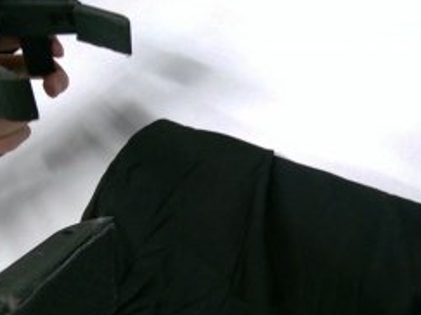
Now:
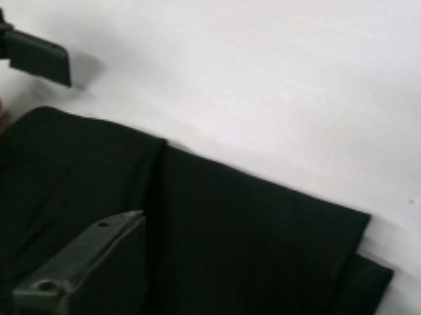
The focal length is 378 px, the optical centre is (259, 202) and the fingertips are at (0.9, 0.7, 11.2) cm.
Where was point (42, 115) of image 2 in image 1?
[162, 125]
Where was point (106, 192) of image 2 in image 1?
[223, 192]
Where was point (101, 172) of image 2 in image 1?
[215, 174]
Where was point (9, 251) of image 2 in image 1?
[140, 234]
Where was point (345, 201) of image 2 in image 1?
out of view
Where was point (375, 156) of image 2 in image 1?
out of view
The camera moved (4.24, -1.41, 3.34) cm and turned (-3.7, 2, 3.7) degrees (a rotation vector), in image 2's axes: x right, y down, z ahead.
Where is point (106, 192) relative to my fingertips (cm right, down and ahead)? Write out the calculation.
In image 1: (223, 192)
Lens distortion: small
Without the rotation = (223, 192) rotated by (3.7, -2, -3.7) degrees = (208, 170)
Shift in x = 208 − 106 = 102 px
Pixels from centre = 208 − 259 = -51 px
Depth = (focal length × move right − pixels from centre × move ahead) / shift = (378 × 4.24 − (-51) × 3.34) / 102 = (1602.72 − (-170.34)) / 102 = 1773.06 / 102 = 17.4 cm
Right of the camera = (x − centre x) × depth / focal length = (106 − 259) × 17.4 / 378 = -7.0 cm
Down from the camera = (y − centre y) × depth / focal length = (192 − 202) × 17.4 / 378 = -0.5 cm
From the fingertips = (right, down, depth) − fingertips = (-7.0, -0.5, 17.4) − (0.9, 0.7, 11.2) = (-7.9, -1.2, 6.2) cm
Is that point where the fingertips would close? no
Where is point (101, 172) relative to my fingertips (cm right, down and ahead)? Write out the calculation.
In image 1: (215, 174)
Lens distortion: small
Without the rotation = (215, 174) rotated by (3.7, -2, -3.7) degrees = (199, 152)
Shift in x = 199 − 101 = 98 px
Pixels from centre = 199 − 259 = -60 px
Depth = (focal length × move right − pixels from centre × move ahead) / shift = (378 × 4.24 − (-60) × 3.34) / 98 = (1602.72 − (-200.4)) / 98 = 1803.12 / 98 = 18.4 cm
Right of the camera = (x − centre x) × depth / focal length = (101 − 259) × 18.4 / 378 = -7.7 cm
Down from the camera = (y − centre y) × depth / focal length = (172 − 202) × 18.4 / 378 = -1.5 cm
From the fingertips = (right, down, depth) − fingertips = (-7.7, -1.5, 18.4) − (0.9, 0.7, 11.2) = (-8.6, -2.2, 7.2) cm
Is that point where the fingertips would close? no
